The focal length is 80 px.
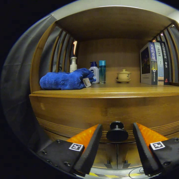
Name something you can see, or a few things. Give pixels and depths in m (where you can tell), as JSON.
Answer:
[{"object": "countertop", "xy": [130, 90]}, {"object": "folded blue towel", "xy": [65, 80], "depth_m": 0.226}, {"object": "dark round knob", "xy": [117, 131], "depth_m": 0.128}, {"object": "white bottle", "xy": [94, 72]}, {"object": "pump bottle", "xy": [73, 64], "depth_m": 0.460}, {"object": "small lidded cup", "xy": [124, 75], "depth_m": 0.391}]

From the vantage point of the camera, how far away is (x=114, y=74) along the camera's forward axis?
0.490m

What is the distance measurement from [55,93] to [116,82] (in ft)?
1.264

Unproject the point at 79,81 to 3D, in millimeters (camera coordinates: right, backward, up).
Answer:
(-28, -221, 23)

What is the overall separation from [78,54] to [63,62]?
19.0cm

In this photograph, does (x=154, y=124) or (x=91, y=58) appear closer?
(x=154, y=124)

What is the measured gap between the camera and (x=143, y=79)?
374 mm

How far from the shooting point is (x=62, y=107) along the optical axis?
7.72 inches

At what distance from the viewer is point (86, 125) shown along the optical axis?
0.182 m

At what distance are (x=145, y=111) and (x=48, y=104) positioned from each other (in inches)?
9.79

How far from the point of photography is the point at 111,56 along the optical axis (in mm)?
479

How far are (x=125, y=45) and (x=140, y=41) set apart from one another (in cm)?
12.6

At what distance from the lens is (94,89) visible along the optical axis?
0.224 m

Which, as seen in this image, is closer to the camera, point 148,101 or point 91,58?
point 148,101

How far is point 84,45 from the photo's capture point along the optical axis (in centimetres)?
52.1

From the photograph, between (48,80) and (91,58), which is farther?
(91,58)

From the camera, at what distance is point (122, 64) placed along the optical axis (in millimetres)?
464

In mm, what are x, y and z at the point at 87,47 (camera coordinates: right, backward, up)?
(-42, -517, 340)
